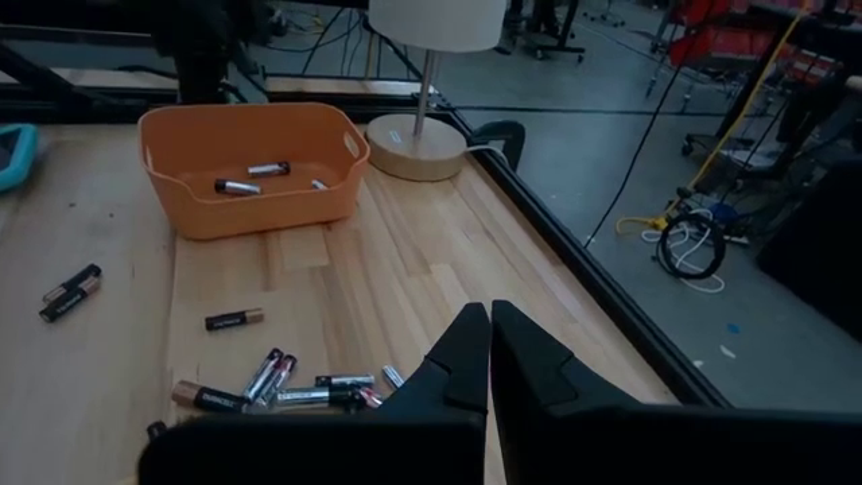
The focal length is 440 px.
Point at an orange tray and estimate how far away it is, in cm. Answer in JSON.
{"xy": [205, 142], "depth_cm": 47.8}
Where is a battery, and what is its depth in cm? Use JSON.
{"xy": [232, 187], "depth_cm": 47.4}
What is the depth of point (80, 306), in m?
0.338
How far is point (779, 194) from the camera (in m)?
2.292
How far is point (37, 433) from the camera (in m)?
0.265
